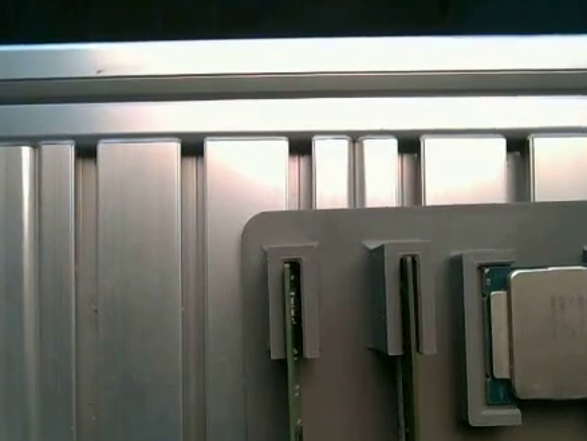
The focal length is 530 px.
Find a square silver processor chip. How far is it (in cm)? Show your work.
Position in the image: (568, 310)
Edge pixels: (566, 267), (571, 398)
Size in the image = sqrt((571 - 566)**2 + (398 - 267)**2) = 131 px
True size ~ 4.3 cm
Depth = focal length * true size / size in the image = 530 * 4.3 / 131 = 17.4 cm
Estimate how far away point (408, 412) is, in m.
0.170
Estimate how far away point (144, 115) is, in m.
0.198
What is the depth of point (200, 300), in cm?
19.6
